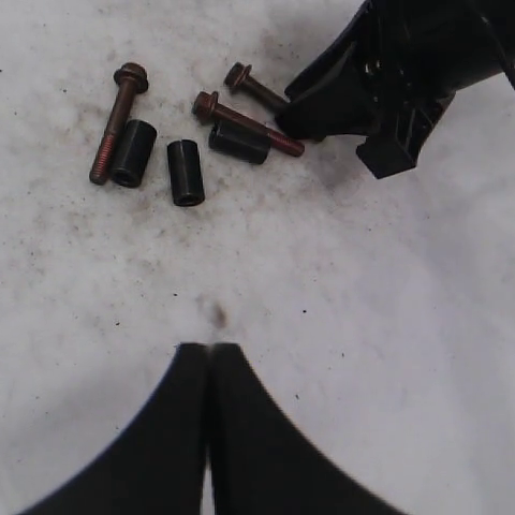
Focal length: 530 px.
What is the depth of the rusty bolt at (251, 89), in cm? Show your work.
Physical size: about 4.0 cm
Edge pixels: (231, 69), (275, 113)
Size in the image = sqrt((275 - 231)^2 + (113 - 69)^2) = 62 px
Depth = focal length * physical size / size in the image = 530 * 4.0 / 62 = 34.2 cm
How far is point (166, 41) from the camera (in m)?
0.335
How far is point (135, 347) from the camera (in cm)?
25.8
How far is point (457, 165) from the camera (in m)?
0.381
